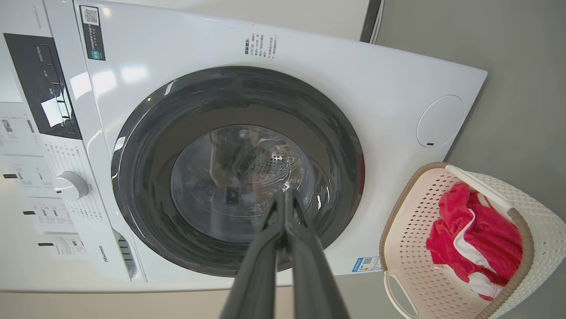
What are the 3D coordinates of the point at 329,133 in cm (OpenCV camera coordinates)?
(8.5, -4.9, 39.0)

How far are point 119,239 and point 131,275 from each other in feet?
0.417

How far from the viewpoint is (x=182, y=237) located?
48.4 centimetres

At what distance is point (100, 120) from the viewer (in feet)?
1.151

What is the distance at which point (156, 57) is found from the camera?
0.318m

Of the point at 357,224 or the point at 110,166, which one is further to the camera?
the point at 357,224

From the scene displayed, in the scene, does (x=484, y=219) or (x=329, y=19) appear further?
(x=329, y=19)

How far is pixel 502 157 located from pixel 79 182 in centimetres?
79.6

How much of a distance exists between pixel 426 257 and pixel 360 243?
154mm

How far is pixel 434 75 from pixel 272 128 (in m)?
0.303

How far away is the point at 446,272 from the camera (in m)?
0.473

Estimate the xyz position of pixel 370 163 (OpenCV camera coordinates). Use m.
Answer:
(0.185, 0.005, 0.457)

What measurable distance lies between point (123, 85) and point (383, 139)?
46.6cm

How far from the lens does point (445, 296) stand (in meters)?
0.437

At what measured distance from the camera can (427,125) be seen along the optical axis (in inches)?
16.89

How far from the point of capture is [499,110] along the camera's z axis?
395 millimetres

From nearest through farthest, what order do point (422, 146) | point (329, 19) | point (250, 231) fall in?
1. point (422, 146)
2. point (250, 231)
3. point (329, 19)

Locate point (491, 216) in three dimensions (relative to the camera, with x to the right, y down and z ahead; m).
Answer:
(0.346, 0.092, 0.348)

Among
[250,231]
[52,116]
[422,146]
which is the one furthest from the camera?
[250,231]

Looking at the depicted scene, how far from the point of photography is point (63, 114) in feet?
1.118

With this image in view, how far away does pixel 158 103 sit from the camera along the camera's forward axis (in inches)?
12.44

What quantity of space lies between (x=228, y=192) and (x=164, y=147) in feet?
0.605

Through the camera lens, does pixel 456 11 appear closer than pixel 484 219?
No
